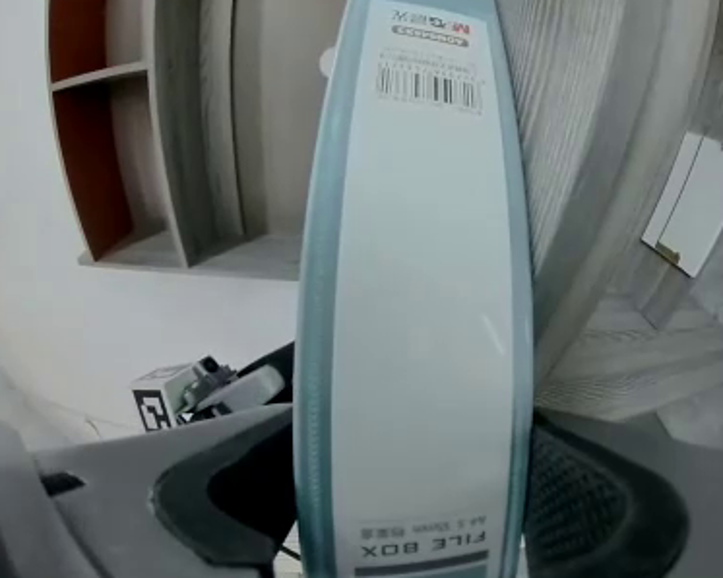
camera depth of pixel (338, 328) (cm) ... 6.4
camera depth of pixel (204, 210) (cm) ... 48.4
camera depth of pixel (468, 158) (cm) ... 6.6
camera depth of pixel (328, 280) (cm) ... 6.4
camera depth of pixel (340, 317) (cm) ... 6.4
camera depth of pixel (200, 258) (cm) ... 48.9
